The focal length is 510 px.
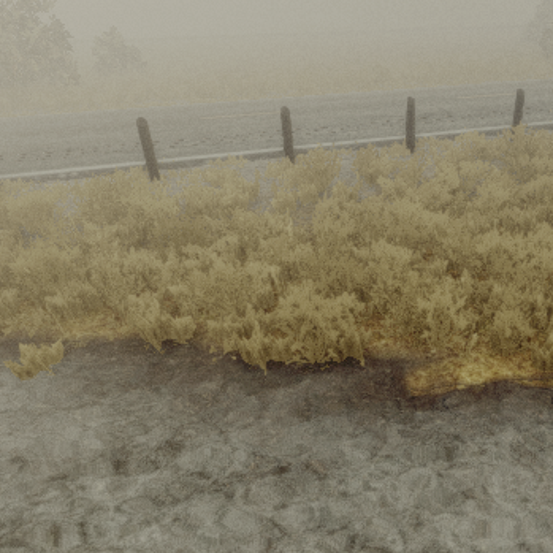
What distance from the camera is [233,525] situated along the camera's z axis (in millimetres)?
3354

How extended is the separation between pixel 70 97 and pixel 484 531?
1912cm

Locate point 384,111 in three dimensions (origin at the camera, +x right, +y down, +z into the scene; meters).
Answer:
(2.95, -4.33, 13.72)

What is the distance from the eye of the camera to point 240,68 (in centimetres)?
2706

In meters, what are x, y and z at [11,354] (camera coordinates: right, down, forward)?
(-2.57, 0.82, 5.57)

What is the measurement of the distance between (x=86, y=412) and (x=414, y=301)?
10.1ft

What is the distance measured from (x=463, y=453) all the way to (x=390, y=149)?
8.35 m

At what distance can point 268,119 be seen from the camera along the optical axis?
1358 centimetres

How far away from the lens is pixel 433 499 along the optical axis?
3.25 m

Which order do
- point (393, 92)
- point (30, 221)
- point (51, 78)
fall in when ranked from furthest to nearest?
point (51, 78) → point (393, 92) → point (30, 221)

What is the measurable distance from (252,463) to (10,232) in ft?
17.8

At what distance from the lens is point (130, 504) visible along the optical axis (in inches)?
144

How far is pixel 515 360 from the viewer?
4.36 metres

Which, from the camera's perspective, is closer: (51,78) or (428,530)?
(428,530)

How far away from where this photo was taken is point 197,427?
13.9ft

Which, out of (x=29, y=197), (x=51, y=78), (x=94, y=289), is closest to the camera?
(x=94, y=289)

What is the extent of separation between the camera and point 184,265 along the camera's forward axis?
6.46m

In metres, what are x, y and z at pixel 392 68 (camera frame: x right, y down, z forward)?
(5.07, -8.74, 22.10)

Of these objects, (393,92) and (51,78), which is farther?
(51,78)

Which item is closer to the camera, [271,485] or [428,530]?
[428,530]

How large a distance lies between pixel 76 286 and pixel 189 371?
195 centimetres

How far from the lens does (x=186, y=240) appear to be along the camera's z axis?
22.3 feet

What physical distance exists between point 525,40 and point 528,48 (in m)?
3.74
